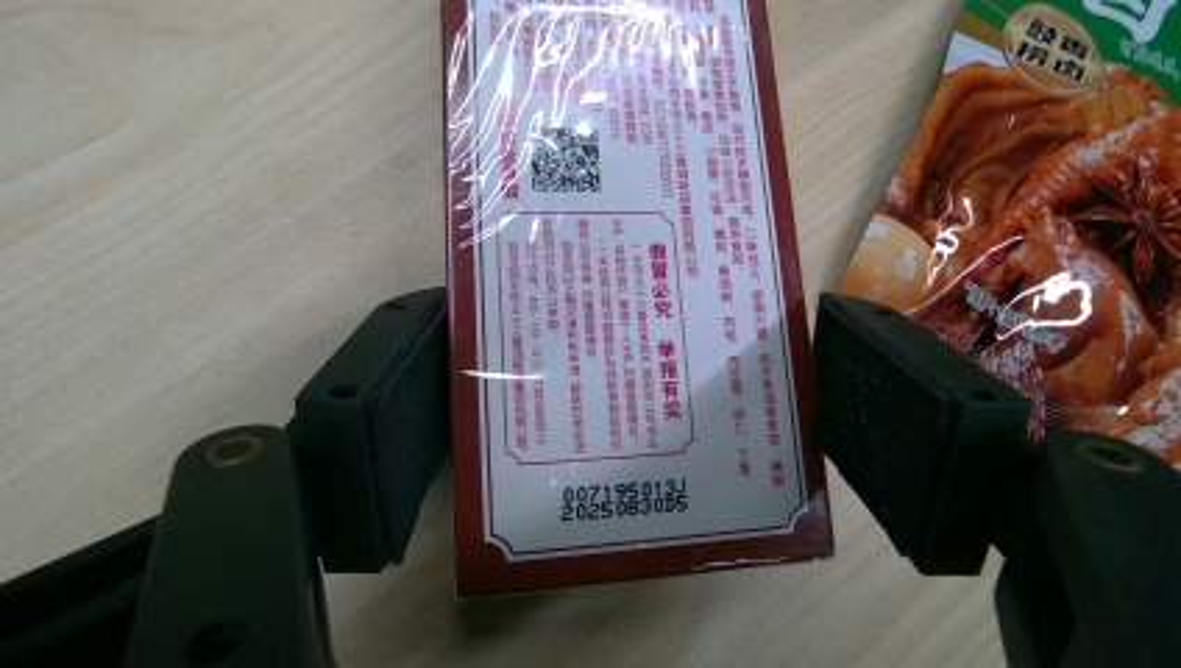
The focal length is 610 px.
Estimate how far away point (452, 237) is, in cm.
8.5
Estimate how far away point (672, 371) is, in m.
0.085
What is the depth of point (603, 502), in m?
0.080
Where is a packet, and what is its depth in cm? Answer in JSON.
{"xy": [642, 468], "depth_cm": 8.2}
